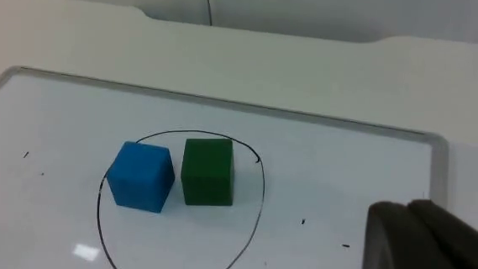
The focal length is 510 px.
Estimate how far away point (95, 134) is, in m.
0.625
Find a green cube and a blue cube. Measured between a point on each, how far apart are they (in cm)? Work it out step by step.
Green cube: pixel (207, 157), depth ≈ 50.6 cm
Blue cube: pixel (140, 176), depth ≈ 49.8 cm
Difference across the image ≈ 6.8 cm
Depth difference = 50.6 - 49.8 = 0.8 cm
Distance = √(difference across the image² + depth difference²) = √(6.8² + 0.8²) = 6.8 cm
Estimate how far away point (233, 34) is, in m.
0.777
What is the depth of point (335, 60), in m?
0.704
